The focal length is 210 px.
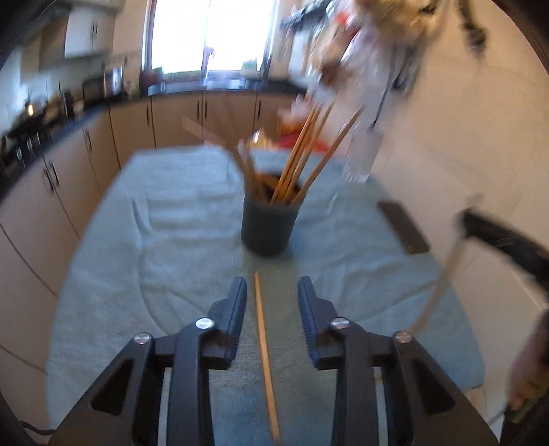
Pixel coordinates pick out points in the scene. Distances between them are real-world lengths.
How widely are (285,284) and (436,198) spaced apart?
501 millimetres

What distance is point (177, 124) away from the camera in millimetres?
1236

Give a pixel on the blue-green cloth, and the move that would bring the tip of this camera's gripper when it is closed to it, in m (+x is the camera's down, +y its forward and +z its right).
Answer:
(164, 246), offset (-0.007, 0.162, -0.166)

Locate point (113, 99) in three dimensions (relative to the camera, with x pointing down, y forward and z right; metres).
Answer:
(-0.957, 0.996, -1.184)

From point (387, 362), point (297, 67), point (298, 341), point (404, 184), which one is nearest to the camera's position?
point (387, 362)

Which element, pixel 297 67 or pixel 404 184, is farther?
pixel 297 67

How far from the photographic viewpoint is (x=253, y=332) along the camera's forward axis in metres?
0.227

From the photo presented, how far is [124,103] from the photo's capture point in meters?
0.993

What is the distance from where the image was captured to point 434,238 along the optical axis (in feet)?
1.551

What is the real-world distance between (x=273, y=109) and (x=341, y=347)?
152.3 centimetres

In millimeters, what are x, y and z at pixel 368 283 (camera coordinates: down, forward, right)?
(86, 301, 150)

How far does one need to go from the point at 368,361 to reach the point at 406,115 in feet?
2.412

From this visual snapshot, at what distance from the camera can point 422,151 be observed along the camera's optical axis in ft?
1.591

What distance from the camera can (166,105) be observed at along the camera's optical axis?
1.122 m

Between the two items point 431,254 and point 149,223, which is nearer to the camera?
point 149,223

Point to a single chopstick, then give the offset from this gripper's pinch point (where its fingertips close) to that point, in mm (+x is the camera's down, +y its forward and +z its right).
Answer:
[264,346], offset (101, 85, -10)

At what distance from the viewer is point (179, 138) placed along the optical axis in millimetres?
1319

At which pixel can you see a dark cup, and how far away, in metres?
[268, 225], 0.262 metres

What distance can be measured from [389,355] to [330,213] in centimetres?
36.8

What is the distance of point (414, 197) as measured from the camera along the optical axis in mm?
544
